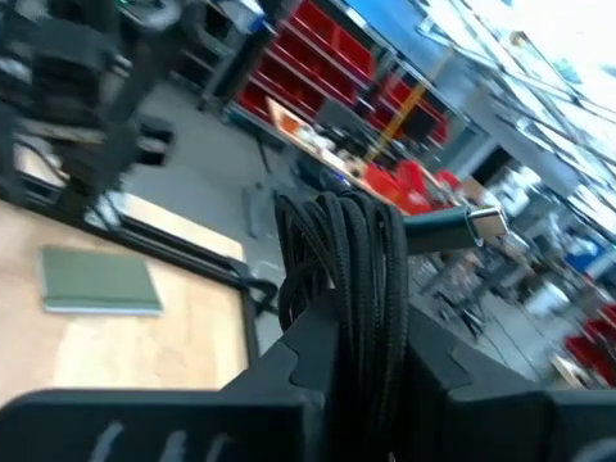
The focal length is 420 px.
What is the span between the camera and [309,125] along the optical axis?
296.6cm

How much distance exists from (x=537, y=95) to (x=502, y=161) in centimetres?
87.2

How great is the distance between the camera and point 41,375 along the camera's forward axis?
501 millimetres

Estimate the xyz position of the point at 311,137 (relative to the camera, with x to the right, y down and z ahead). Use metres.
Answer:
(0.022, -0.611, 2.737)

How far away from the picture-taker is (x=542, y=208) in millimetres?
4320

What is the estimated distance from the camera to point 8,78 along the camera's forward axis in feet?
1.087

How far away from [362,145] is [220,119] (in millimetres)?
2000

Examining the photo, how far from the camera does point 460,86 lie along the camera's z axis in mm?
5258

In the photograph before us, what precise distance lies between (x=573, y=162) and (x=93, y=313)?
586.3 centimetres

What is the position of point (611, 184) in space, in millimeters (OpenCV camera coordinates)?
(3532, -545, 4772)

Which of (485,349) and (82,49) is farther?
(485,349)

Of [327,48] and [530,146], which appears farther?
[530,146]

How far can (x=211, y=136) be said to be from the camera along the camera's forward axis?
3.824 m

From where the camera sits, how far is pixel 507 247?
3.653 meters

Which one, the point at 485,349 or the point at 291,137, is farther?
the point at 485,349

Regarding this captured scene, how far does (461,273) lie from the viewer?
13.355 feet

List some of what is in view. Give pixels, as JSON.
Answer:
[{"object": "metal plug", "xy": [479, 227]}]

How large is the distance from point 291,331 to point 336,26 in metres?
4.538
